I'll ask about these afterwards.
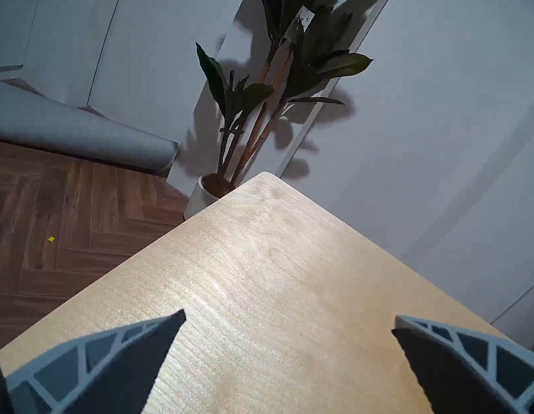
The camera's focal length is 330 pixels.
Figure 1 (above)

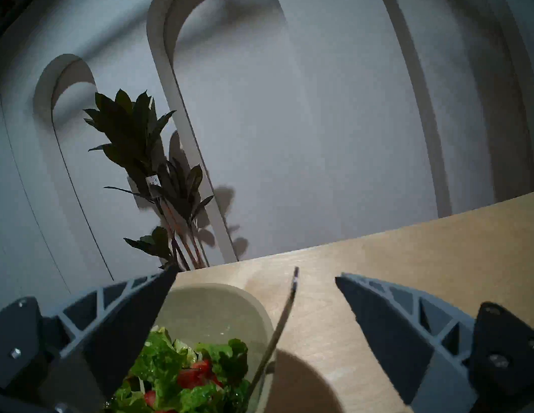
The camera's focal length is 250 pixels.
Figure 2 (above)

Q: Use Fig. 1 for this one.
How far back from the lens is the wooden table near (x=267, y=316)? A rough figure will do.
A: 0.29 m.
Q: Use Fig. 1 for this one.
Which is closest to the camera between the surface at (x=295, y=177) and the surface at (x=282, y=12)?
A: The surface at (x=282, y=12).
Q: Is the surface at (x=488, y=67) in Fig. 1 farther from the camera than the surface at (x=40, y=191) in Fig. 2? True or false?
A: False.
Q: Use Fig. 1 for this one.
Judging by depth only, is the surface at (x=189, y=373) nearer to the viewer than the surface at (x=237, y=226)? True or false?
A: True.
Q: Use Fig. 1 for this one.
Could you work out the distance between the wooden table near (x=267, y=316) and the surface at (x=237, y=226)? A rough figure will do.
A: 0.12 m.
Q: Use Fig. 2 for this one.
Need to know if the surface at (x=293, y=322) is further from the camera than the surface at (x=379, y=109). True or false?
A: False.
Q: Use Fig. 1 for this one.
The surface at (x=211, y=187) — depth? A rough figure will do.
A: 1.54 m.
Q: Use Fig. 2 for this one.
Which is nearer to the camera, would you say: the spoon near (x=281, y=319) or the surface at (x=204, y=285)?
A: The surface at (x=204, y=285).
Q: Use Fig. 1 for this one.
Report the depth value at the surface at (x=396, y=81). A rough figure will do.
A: 1.41 m.
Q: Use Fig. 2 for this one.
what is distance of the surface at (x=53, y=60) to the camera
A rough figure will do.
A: 1.49 m.
